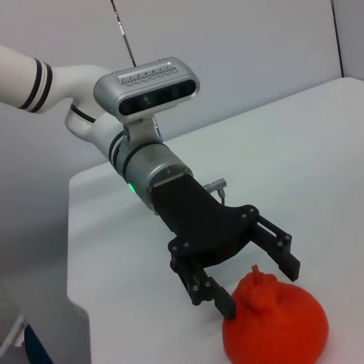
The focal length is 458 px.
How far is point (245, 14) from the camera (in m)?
0.853
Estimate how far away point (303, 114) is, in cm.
82.9
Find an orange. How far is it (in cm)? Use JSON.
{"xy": [283, 327], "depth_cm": 34.9}
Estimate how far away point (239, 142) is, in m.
0.792
